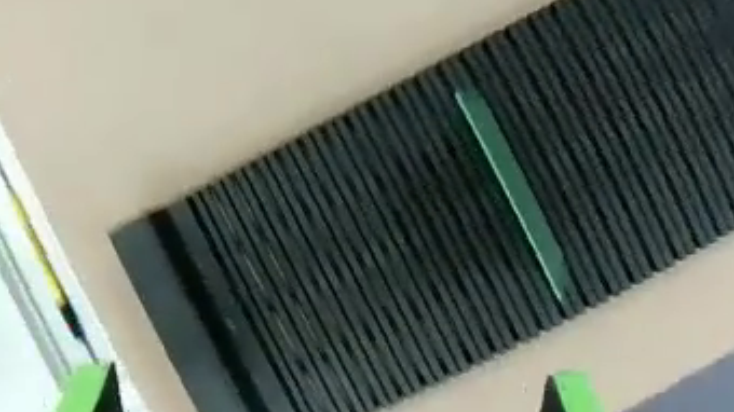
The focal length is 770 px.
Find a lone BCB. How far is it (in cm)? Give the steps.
Pixel: (514, 199)
Edges: (464, 86), (572, 300)
Size in pixels = √((572 − 464)² + (300 − 86)²) = 240 px
Physical size ≈ 14.5 cm
Distance = focal length × physical size / size in pixels = 770 × 14.5 / 240 = 46.5 cm
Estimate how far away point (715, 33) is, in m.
0.435
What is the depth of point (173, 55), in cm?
50.4
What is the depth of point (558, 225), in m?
0.450
